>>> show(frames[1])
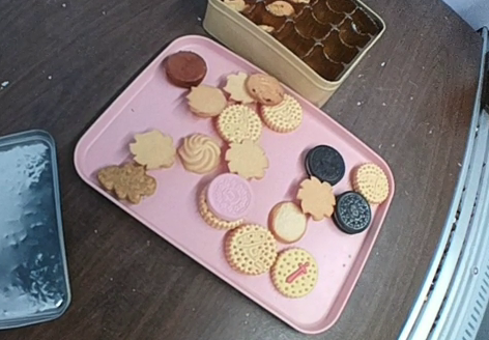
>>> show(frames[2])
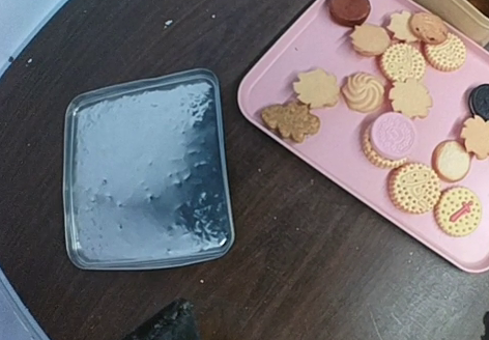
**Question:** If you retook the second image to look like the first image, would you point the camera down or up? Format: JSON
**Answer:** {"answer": "up"}

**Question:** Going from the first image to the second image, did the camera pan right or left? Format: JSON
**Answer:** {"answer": "left"}

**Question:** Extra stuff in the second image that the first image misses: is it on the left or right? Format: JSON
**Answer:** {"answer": "left"}

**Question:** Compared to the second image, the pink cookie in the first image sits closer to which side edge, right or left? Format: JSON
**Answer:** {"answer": "left"}

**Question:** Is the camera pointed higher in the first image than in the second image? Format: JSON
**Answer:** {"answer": "yes"}

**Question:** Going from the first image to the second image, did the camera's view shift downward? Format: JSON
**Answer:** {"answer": "yes"}

